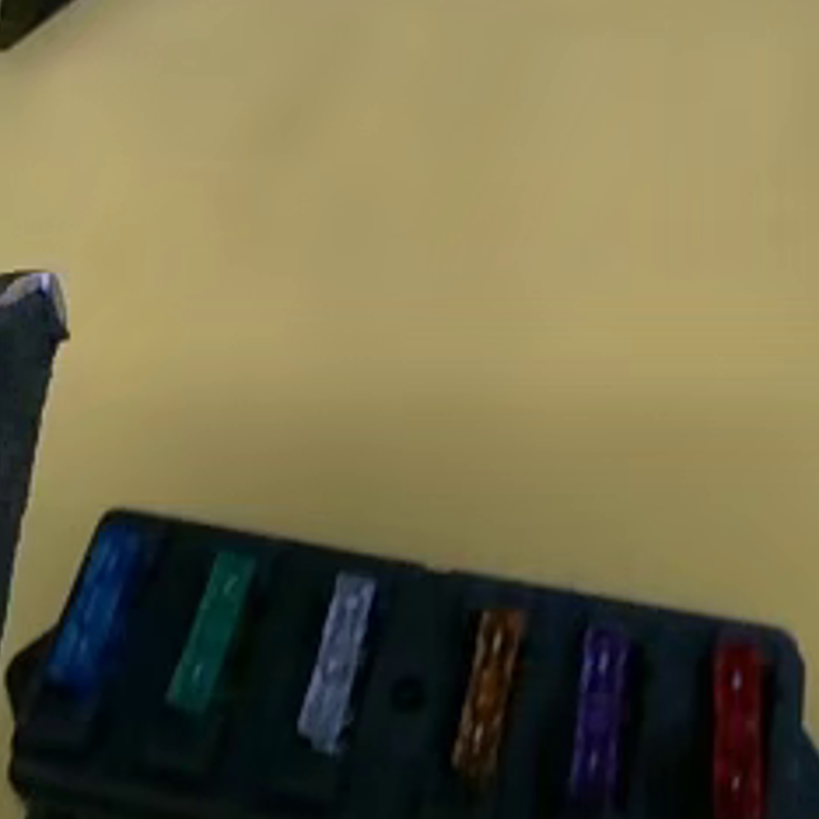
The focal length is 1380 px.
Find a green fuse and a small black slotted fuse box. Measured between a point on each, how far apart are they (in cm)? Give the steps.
Green fuse: pixel (208, 645), depth ≈ 16.2 cm
Small black slotted fuse box: pixel (495, 792), depth ≈ 15.1 cm
Gap in the image plane ≈ 3.6 cm
Depth gap = 16.2 - 15.1 = 1.1 cm
Total distance = sqrt(gap in the image plane^2 + depth gap^2) = sqrt(3.6^2 + 1.1^2) = 3.8 cm
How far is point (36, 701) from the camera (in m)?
0.162
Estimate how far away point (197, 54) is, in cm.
27.3
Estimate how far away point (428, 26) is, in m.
0.276
